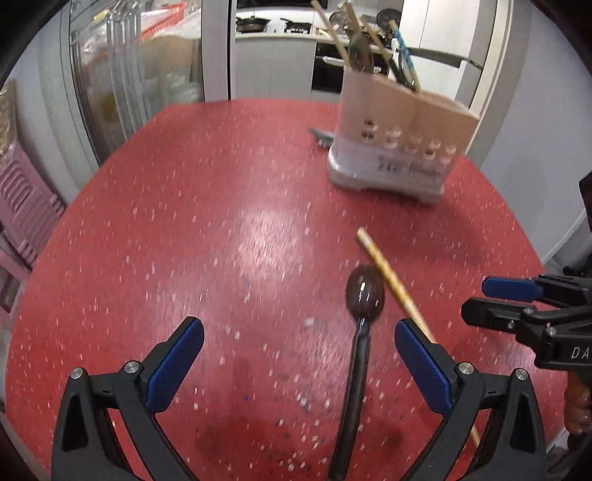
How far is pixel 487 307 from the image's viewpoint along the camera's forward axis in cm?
10.3

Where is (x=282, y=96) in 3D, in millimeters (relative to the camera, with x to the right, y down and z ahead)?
(-142, -1337, 1619)

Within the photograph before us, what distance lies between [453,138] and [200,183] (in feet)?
0.95

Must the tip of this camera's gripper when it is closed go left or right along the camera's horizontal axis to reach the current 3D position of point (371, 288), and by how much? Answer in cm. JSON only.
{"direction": "right", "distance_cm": 5.8}

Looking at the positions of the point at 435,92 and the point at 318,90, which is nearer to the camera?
the point at 435,92

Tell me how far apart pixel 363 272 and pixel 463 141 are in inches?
7.45

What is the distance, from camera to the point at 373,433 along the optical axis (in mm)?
110

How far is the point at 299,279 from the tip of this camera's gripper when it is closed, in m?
0.05

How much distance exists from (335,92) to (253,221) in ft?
6.19

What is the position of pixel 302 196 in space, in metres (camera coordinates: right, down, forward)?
(0.004, -0.061, 0.238)

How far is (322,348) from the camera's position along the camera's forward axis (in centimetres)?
14.6

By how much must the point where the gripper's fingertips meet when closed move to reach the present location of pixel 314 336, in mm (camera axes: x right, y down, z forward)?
(11, 23, 21)

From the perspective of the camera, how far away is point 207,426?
0.347ft

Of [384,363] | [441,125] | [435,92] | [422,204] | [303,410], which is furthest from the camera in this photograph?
[435,92]

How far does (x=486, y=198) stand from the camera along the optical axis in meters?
0.30

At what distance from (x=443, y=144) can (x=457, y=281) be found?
14.5 centimetres

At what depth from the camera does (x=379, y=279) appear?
0.18 metres

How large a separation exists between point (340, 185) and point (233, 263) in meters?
0.15

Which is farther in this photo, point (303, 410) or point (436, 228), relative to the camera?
point (436, 228)

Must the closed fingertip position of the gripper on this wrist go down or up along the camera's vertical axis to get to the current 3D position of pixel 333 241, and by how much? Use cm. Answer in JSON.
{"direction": "up", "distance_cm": 4.6}

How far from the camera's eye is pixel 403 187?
0.24 meters

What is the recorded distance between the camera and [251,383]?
12.8cm

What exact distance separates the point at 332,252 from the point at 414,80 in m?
0.23

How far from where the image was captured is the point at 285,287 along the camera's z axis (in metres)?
0.17

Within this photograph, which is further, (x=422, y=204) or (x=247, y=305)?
(x=422, y=204)

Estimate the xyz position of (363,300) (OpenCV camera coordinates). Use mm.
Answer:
(50, 36, 167)

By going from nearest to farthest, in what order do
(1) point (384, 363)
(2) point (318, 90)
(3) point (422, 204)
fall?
(1) point (384, 363)
(3) point (422, 204)
(2) point (318, 90)
